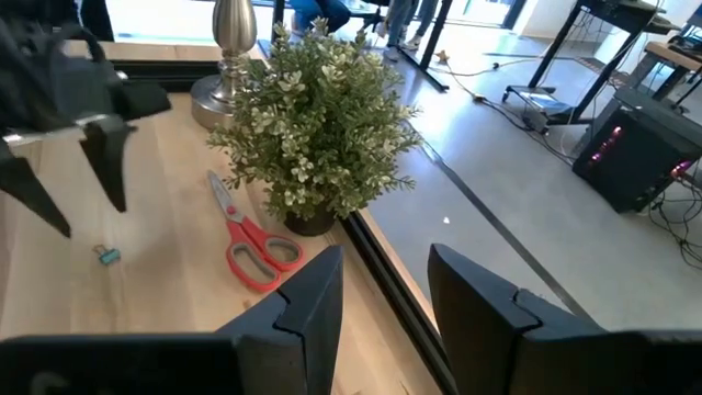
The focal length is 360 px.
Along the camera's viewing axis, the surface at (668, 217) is 89.4 in out.
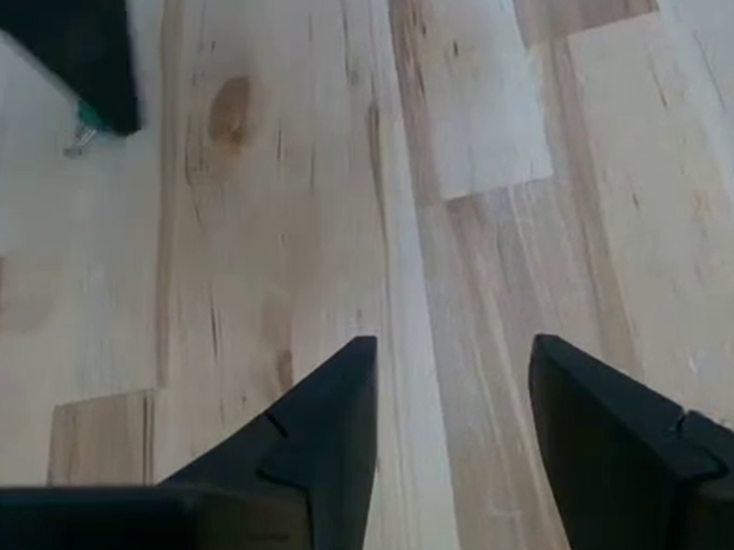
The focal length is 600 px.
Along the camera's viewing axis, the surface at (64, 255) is 9.0 in out.
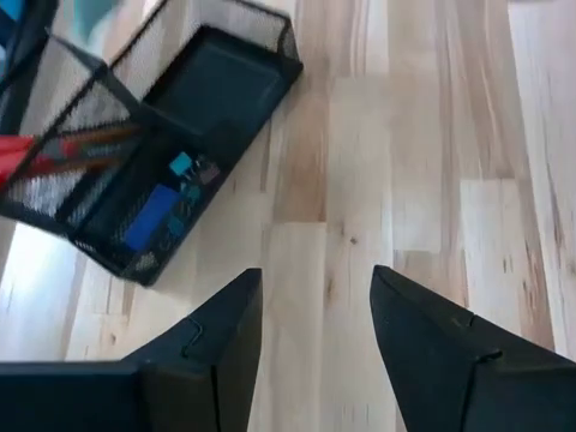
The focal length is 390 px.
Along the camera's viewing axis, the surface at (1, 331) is 11.1 in out.
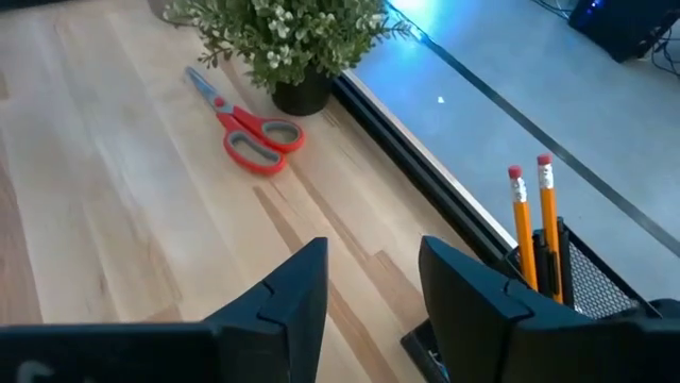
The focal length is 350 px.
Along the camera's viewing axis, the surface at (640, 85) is 76.1 in out.
